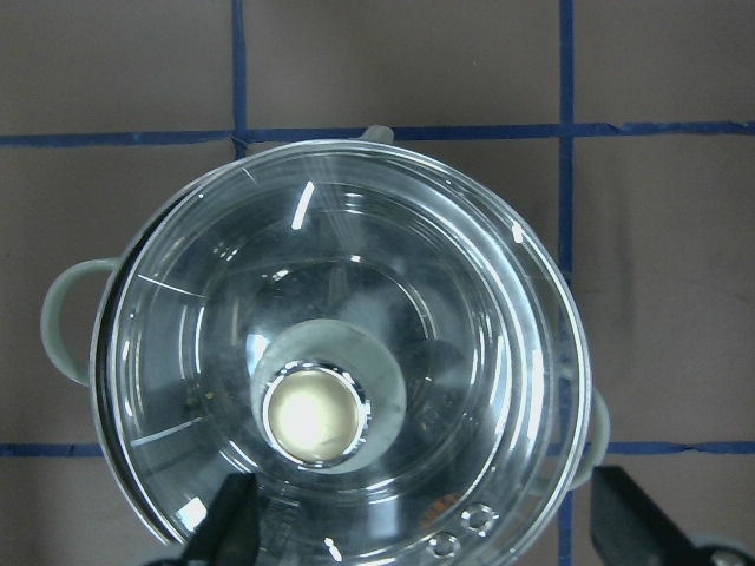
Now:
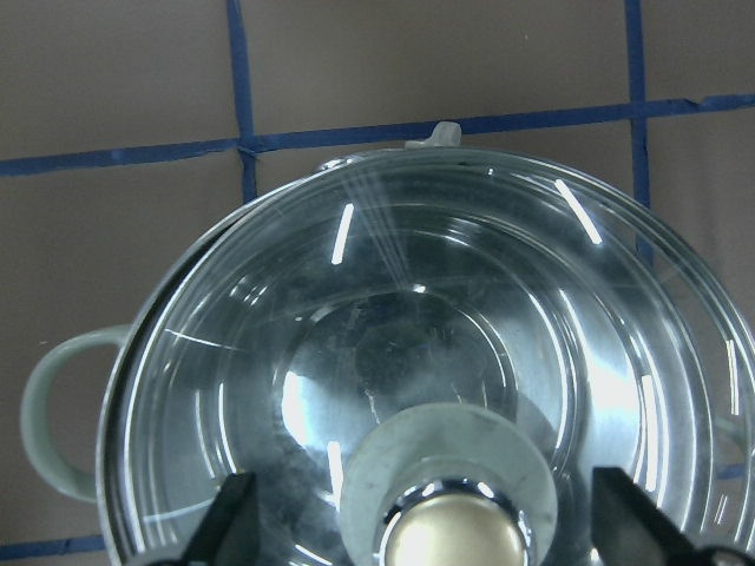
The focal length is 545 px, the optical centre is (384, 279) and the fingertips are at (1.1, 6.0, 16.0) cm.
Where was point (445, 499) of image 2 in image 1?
[318, 375]
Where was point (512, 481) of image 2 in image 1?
[372, 379]
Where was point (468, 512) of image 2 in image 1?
[332, 385]
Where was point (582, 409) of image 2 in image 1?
[486, 371]
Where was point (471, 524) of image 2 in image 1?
[333, 394]
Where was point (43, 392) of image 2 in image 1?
[59, 301]
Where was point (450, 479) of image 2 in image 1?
[324, 363]
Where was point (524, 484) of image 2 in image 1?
[381, 382]
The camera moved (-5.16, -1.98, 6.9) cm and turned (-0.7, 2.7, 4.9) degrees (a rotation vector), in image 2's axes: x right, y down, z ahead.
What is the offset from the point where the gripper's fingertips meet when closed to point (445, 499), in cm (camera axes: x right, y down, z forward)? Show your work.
In image 1: (318, 375)
Lens distortion: small
Corrected for the turn = (318, 375) rotated by (0.7, -2.7, -4.9) degrees = (300, 375)
Disparity in x = 300 − 445 = -145 px
Pixels from centre = 300 − 384 = -84 px
Depth = (focal length × move right − pixels from centre × move ahead) / disparity = (545 × (-5.16) − (-84) × 6.9) / (-145) = (-2812.2 − (-579.6)) / (-145) = -2232.6 / (-145) = 15.4 cm
Right of the camera = (x − centre x) × depth / focal length = (445 − 384) × 15.4 / 545 = 1.7 cm
Down from the camera = (y − centre y) × depth / focal length = (499 − 279) × 15.4 / 545 = 6.2 cm
Offset = (right, down, depth) − fingertips = (1.7, 6.2, 15.4) − (1.1, 6.0, 16.0) = (0.6, 0.2, -0.6) cm
If I closed now, would that point be between the fingertips? yes
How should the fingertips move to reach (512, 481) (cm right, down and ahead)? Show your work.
In image 1: (372, 379)
Lens distortion: small
Corrected for the turn = (372, 379) rotated by (0.7, -2.7, -4.9) degrees = (355, 374)
Disparity in x = 355 − 512 = -157 px
Pixels from centre = 355 − 384 = -29 px
Depth = (focal length × move right − pixels from centre × move ahead) / disparity = (545 × (-5.16) − (-29) × 6.9) / (-157) = (-2812.2 − (-200.1)) / (-157) = -2612.1 / (-157) = 16.6 cm
Right of the camera = (x − centre x) × depth / focal length = (512 − 384) × 16.6 / 545 = 3.9 cm
Down from the camera = (y − centre y) × depth / focal length = (481 − 279) × 16.6 / 545 = 6.2 cm
Offset = (right, down, depth) − fingertips = (3.9, 6.2, 16.6) − (1.1, 6.0, 16.0) = (2.8, 0.2, 0.6) cm
If I closed now, would that point be between the fingertips? maybe
